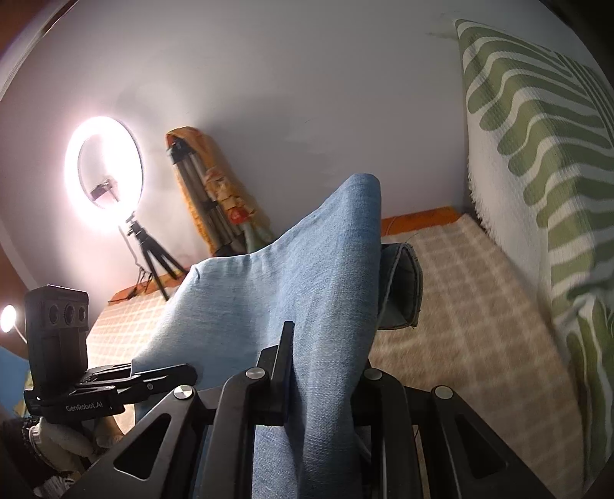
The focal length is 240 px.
more distant of the spot at pixel (382, 389) / the spot at pixel (144, 401):
the spot at pixel (144, 401)
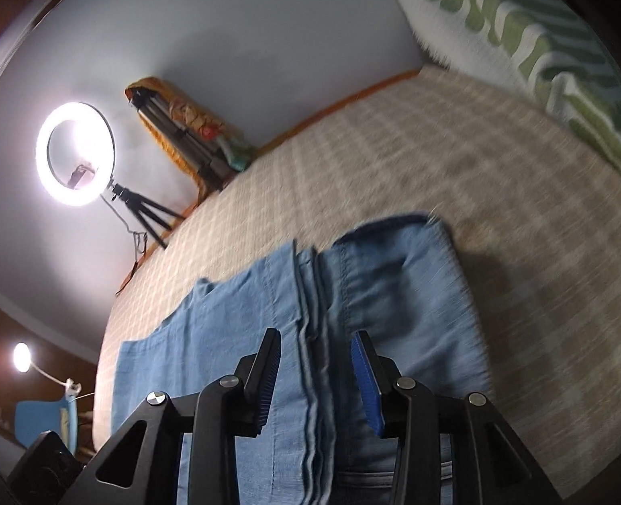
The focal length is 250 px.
more distant of the spot at pixel (414, 183) / the spot at pixel (175, 120):
the spot at pixel (175, 120)
